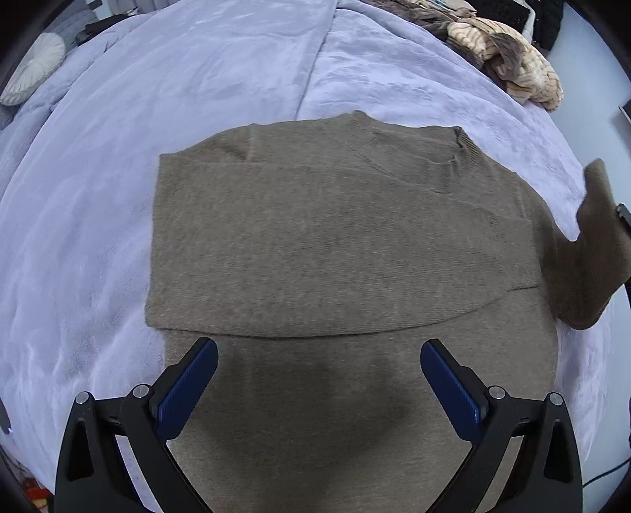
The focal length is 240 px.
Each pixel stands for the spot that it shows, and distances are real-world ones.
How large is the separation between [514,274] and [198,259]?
0.274 metres

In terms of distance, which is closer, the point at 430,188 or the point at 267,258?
the point at 267,258

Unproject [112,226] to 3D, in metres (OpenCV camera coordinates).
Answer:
(-0.174, -0.035, 0.150)

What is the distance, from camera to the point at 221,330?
139 mm

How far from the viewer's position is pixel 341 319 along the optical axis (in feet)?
0.501

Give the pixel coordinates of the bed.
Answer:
(196,98)

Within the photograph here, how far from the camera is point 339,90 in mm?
212

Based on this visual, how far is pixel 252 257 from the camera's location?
0.154 metres

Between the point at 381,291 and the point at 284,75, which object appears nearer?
the point at 381,291

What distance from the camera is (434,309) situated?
0.163 meters

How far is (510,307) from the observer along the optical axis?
17.4 cm

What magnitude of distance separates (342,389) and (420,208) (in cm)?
14.8

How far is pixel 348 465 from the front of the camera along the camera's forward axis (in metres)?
0.128

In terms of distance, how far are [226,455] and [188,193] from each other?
0.190m

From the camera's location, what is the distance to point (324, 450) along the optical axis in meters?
0.130

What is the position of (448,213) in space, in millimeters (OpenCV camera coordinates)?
(114, -47, 186)

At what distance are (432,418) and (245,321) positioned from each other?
0.500 feet

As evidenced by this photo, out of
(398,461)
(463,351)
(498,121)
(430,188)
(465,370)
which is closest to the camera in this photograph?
(465,370)
